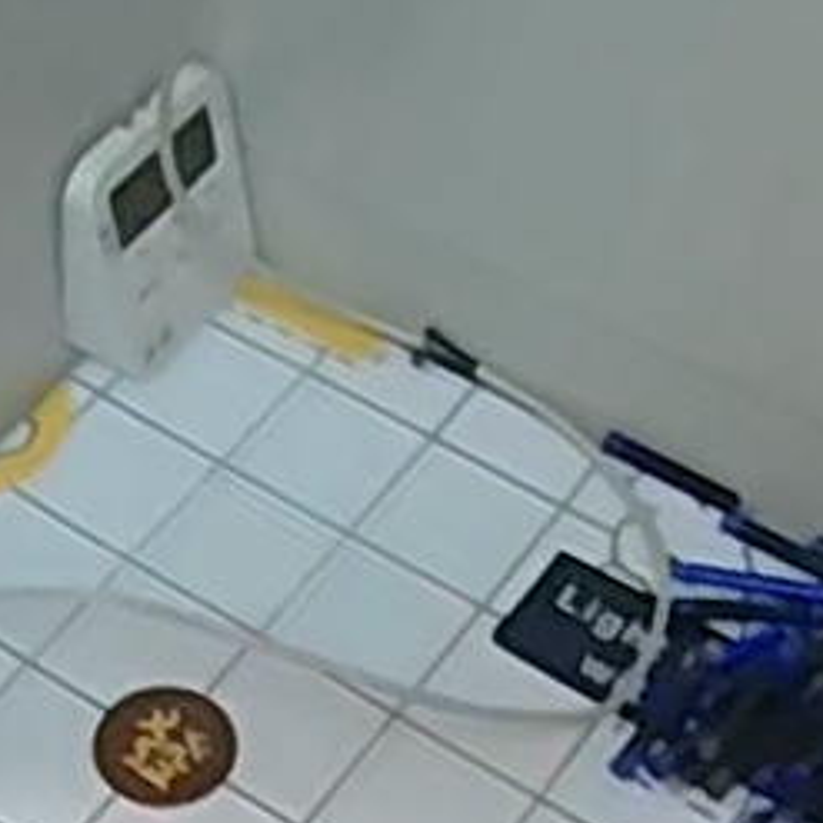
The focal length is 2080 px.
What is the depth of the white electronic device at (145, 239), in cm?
65.6
